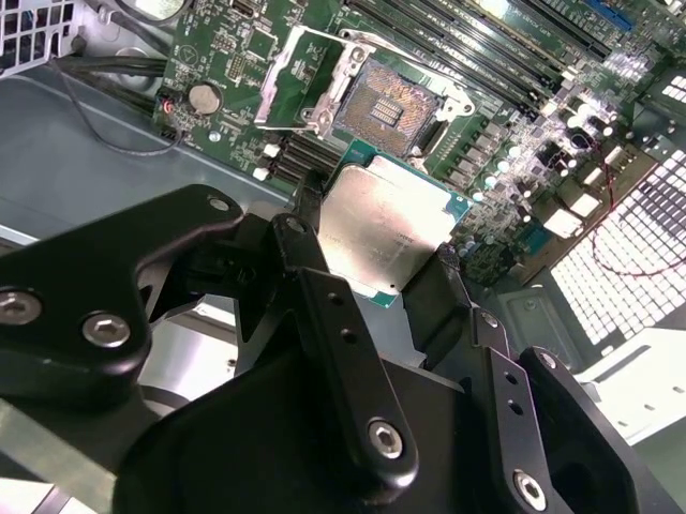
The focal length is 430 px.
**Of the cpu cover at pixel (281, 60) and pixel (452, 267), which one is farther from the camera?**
cpu cover at pixel (281, 60)

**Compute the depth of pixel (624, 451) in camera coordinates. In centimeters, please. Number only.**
9

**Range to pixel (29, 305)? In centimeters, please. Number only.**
6

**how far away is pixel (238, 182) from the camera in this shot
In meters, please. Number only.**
0.31

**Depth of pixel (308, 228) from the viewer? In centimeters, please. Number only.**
12

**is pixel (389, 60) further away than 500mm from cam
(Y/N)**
N

